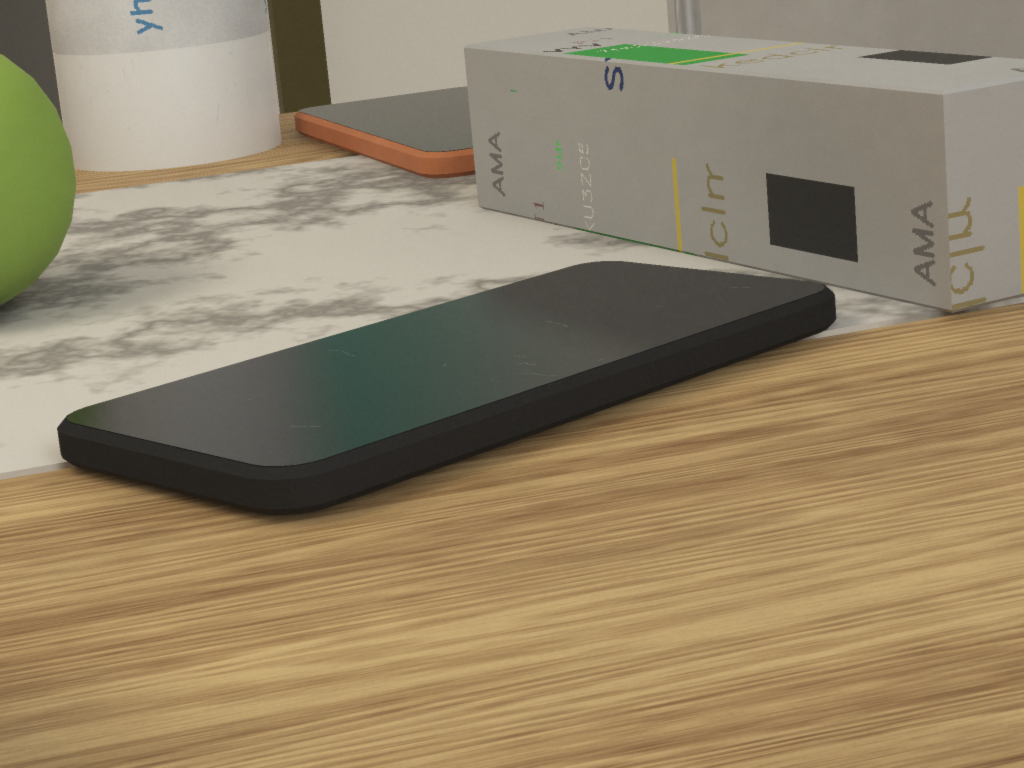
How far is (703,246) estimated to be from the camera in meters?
0.539

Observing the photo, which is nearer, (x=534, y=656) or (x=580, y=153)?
(x=534, y=656)

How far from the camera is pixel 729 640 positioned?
0.302 metres

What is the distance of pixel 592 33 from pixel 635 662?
1.149ft

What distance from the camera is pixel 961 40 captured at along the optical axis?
17.067ft

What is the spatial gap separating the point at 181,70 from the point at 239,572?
44.6cm

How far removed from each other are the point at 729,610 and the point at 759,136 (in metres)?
0.217

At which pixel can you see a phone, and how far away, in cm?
(437,383), 41.2 cm

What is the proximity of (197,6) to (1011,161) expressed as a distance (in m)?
0.375

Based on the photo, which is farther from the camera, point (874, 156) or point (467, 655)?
point (874, 156)

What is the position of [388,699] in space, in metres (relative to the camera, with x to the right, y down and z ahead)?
(-0.016, 0.041, 0.292)

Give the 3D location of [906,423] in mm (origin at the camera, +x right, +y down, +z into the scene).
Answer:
(69, 7, 394)

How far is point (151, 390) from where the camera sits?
426 millimetres

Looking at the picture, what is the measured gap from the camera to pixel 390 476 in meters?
0.378

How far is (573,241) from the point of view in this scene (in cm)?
57.6

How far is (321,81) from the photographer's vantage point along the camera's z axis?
358.9 cm

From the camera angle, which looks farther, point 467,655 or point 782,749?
point 467,655

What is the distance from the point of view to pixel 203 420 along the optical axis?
40.1 cm
